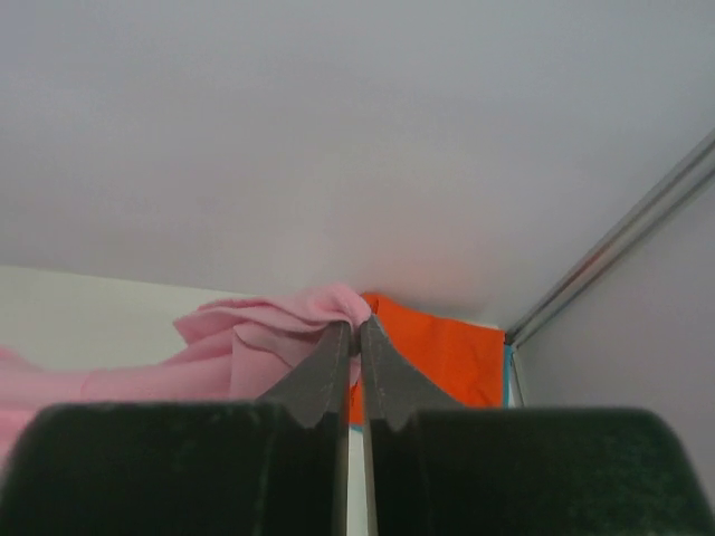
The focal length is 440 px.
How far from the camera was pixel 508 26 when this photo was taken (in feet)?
1.269

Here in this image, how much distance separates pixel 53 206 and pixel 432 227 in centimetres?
49.8

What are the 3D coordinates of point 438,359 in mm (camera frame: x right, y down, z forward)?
(121, 129, 663)

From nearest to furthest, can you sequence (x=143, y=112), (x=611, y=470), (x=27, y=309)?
1. (x=611, y=470)
2. (x=143, y=112)
3. (x=27, y=309)

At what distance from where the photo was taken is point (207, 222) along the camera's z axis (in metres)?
0.584

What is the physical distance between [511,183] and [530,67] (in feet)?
0.477

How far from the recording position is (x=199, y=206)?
56.0cm

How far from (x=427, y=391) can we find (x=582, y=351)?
0.656m

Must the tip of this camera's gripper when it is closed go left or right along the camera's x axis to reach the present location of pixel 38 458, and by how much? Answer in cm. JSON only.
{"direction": "left", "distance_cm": 2.2}

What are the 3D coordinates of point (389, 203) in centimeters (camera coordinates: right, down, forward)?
(3.9, -9.0, 55.7)

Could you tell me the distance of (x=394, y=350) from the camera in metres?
0.108

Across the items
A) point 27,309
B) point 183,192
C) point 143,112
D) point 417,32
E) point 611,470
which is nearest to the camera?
point 611,470

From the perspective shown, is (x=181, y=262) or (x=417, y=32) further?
(x=181, y=262)

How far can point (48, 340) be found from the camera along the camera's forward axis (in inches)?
23.81

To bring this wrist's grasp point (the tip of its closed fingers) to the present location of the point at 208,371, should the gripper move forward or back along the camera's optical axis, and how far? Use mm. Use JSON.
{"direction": "forward", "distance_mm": 54}

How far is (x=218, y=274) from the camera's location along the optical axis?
2.210 ft

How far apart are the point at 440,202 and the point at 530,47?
202 mm

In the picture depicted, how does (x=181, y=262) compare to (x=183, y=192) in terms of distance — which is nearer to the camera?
(x=183, y=192)

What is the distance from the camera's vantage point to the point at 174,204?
55.9 cm

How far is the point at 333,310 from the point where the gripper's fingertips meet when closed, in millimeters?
23

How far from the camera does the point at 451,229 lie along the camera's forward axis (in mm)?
594

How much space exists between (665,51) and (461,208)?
0.253 metres

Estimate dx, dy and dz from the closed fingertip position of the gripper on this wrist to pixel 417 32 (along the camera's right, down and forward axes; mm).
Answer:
(54, -236, 242)

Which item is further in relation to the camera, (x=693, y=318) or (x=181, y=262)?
(x=181, y=262)

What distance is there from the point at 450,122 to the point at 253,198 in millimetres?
256

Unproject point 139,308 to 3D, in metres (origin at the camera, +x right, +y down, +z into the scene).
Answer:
(-0.336, 0.053, 0.663)

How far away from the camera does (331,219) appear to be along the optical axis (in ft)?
1.898
